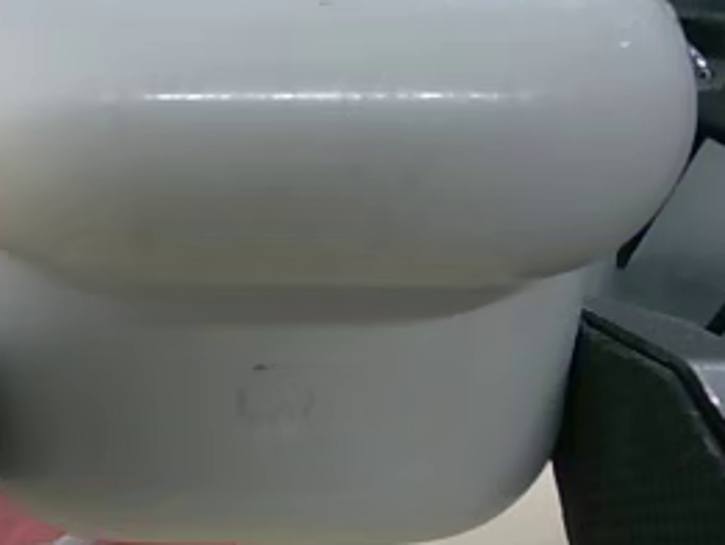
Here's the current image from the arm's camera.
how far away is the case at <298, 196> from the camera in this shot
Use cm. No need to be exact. roughly 7 centimeters
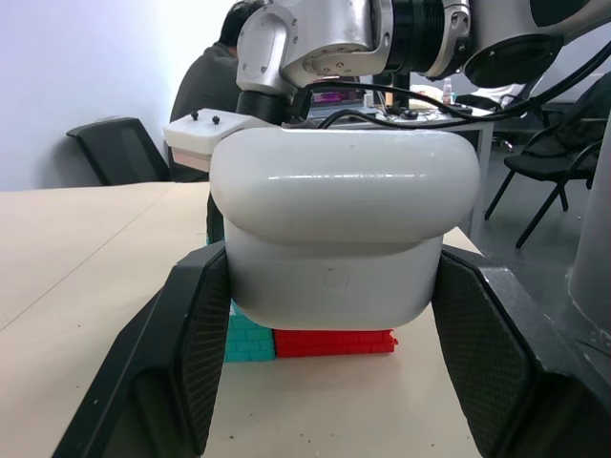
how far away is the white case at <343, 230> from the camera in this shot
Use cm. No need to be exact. roughly 8 centimeters
